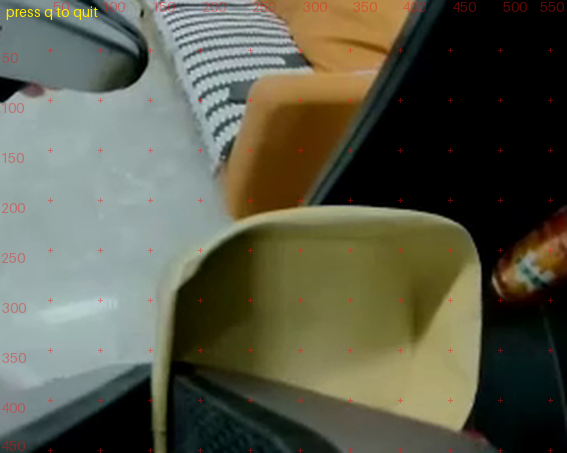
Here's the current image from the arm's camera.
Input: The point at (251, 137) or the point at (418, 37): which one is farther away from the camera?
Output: point at (251, 137)
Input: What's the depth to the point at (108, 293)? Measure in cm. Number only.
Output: 75.4
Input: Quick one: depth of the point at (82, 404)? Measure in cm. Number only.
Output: 6.6
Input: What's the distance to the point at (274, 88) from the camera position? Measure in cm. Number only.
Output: 55.8
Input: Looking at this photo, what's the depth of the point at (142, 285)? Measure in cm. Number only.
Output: 80.3
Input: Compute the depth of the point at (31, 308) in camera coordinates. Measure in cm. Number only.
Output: 64.8
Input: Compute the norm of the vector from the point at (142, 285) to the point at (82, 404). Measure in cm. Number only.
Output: 81.3
